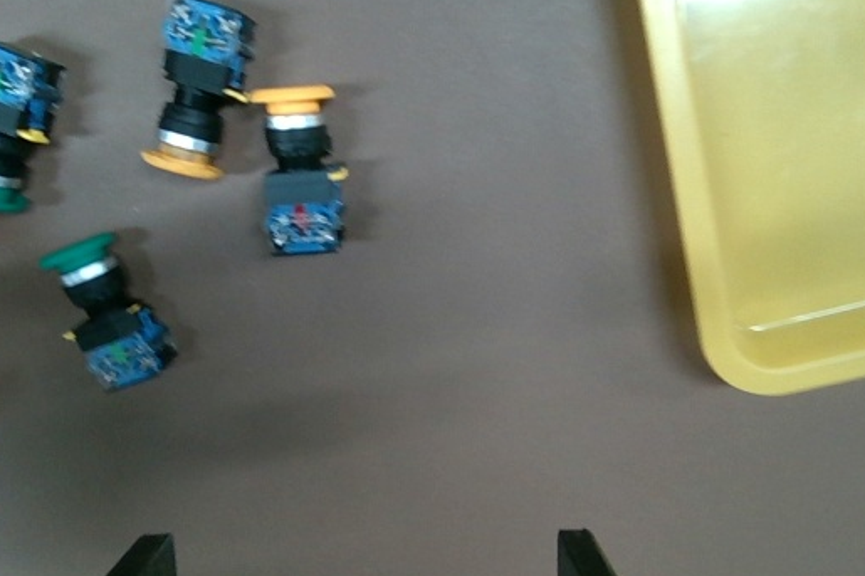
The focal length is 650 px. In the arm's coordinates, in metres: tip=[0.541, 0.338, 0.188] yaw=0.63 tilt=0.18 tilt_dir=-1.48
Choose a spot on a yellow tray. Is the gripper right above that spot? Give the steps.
Yellow tray: pixel (793, 14)
Where the gripper would land: (418, 323)
Error right in the picture ≈ 0.173 m
Error up in the picture ≈ 0.150 m
Picture right, in the arm's axes = (cos(yaw), sin(yaw)) = (cos(0.63), sin(0.63)) = (0.808, 0.589)
Picture up, in the arm's axes = (-sin(yaw), cos(yaw)) = (-0.589, 0.808)
Move = error right * picture right + error up * picture up = 0.173 * (0.808, 0.589) + 0.150 * (-0.589, 0.808) = (0.051, 0.223) m
Target = tip + move = (0.541, 0.338) + (0.051, 0.223) = (0.592, 0.561) m
Length of the move = sqrt(0.051^2 + 0.223^2) = 0.229 m
Lined up (within 0.02 m)? 0.229 >= 0.02, so no
